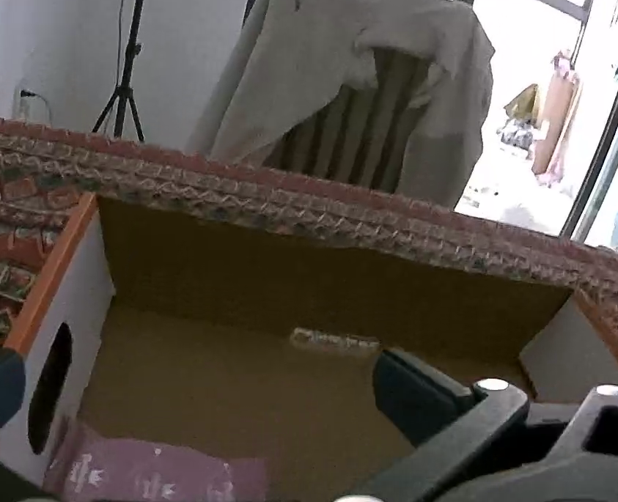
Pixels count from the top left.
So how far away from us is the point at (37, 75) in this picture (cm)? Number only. 138.1
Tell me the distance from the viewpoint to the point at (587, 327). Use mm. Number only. 337
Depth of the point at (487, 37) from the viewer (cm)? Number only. 103.4
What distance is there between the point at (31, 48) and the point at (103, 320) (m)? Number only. 1.328
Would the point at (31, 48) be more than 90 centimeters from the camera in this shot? Yes.
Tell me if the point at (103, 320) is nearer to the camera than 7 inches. No.
